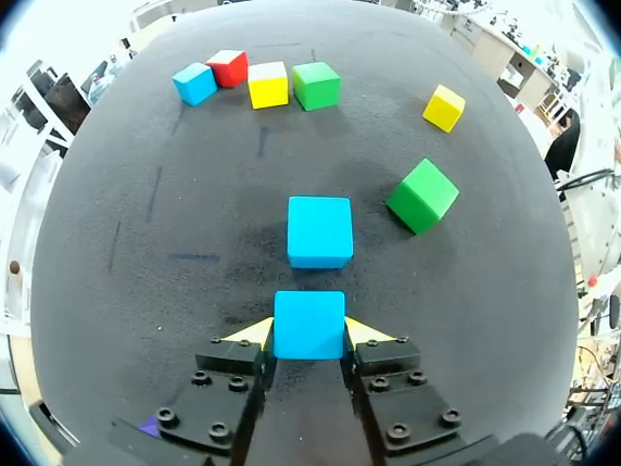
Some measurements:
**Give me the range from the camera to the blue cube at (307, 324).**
About 9.3 cm.

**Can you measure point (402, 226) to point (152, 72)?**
About 37.1 cm.

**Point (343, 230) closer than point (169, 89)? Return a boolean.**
True

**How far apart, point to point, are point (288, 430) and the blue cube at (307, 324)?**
About 7.7 cm.

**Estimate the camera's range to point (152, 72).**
About 20.7 cm.

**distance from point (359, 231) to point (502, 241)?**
About 12.8 cm.

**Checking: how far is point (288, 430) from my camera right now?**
About 9.6 cm.

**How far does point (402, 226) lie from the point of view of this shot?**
About 14.0 cm.

